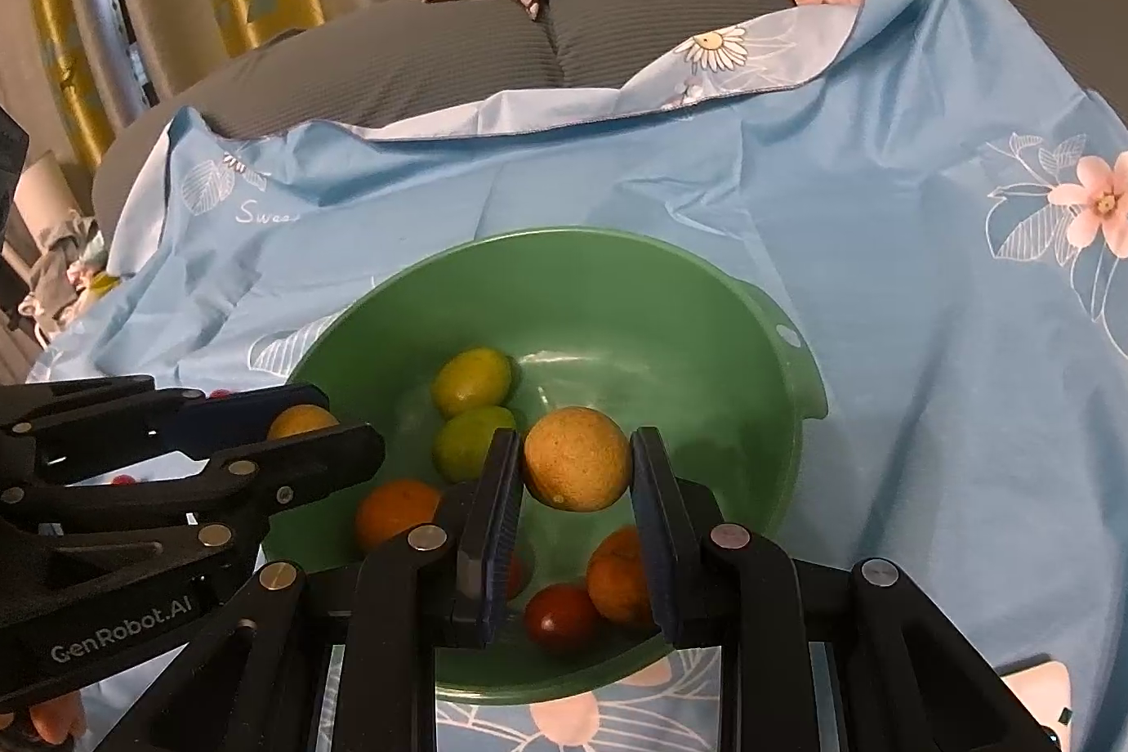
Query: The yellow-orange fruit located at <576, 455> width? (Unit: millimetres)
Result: 24mm.
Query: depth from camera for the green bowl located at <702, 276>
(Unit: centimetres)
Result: 20.7cm.
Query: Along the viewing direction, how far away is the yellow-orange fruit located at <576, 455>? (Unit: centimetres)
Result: 10.6cm.
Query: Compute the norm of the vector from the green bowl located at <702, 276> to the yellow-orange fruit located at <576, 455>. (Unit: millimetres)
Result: 124mm.
